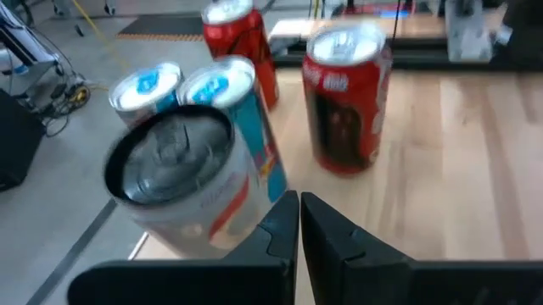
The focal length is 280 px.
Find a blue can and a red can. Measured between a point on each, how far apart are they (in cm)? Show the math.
Blue can: at (221, 85), depth: about 17.0 cm
Red can: at (348, 59), depth: about 18.2 cm
Offset in the image plane: about 8.4 cm
Depth offset = 18.2 - 17.0 = 1.2 cm
Total distance = sqrt(offset in the image plane^2 + depth offset^2) = sqrt(8.4^2 + 1.2^2) = 8.5 cm
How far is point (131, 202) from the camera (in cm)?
10.0
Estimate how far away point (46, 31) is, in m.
3.538
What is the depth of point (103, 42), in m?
2.994
